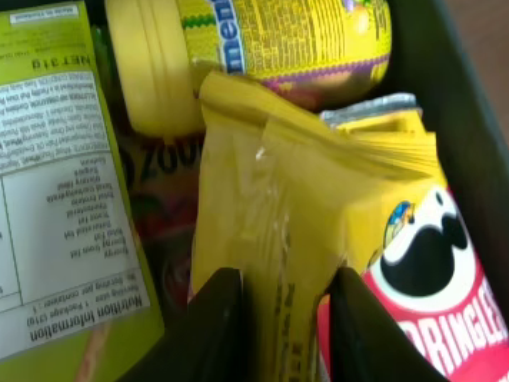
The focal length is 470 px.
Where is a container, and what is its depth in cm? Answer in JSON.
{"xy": [280, 20], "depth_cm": 13.9}
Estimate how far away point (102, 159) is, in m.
0.125
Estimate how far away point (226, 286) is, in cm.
8.3
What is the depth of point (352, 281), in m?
0.084
